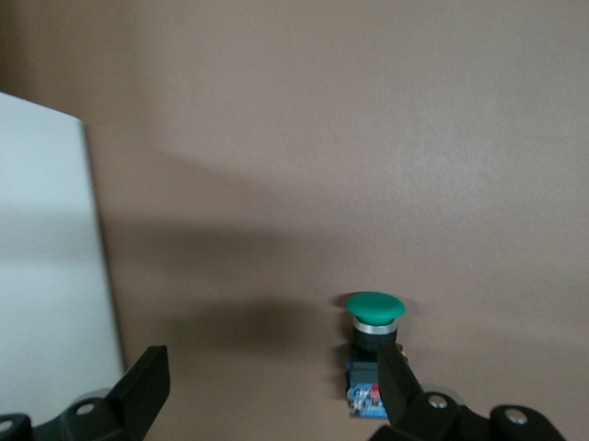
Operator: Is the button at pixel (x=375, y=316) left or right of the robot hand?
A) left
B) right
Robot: B
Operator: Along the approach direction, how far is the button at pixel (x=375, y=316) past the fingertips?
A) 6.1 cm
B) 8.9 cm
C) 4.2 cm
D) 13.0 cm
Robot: A
